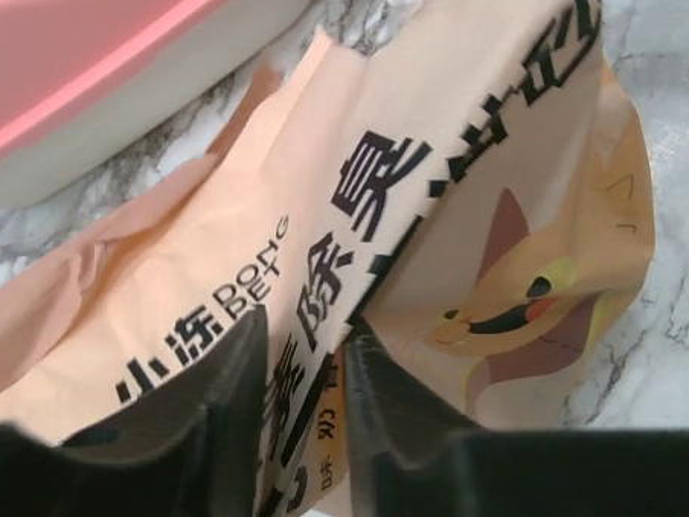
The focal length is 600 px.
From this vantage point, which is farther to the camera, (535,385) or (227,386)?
(535,385)

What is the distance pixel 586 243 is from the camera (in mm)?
167

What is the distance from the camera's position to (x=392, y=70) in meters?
0.127

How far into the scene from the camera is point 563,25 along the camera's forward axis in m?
0.111

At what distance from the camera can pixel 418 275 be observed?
0.127 metres

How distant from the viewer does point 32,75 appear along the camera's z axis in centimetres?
31.9

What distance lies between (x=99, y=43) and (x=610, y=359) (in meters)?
0.299

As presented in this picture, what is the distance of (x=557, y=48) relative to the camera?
11.3 cm

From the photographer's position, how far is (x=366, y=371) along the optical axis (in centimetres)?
10.4

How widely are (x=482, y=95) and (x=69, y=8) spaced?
26.5 cm

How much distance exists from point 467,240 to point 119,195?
1.106 feet

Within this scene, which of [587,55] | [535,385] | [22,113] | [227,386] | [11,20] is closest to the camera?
[227,386]

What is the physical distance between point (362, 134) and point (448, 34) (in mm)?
27

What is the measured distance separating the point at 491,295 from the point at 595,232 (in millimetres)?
45

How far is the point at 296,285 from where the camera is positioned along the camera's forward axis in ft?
0.462

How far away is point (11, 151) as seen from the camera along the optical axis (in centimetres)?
34.5

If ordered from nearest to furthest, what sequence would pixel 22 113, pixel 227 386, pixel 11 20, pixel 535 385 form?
pixel 227 386 → pixel 535 385 → pixel 11 20 → pixel 22 113

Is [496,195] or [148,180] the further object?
[148,180]

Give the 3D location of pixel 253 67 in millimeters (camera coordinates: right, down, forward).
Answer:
(-59, -124, 387)

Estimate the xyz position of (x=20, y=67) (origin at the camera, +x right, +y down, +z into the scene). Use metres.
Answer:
(-0.174, -0.102, 0.313)

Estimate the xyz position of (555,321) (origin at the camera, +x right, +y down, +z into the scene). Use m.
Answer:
(0.064, 0.019, 0.183)

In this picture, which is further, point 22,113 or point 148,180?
point 148,180
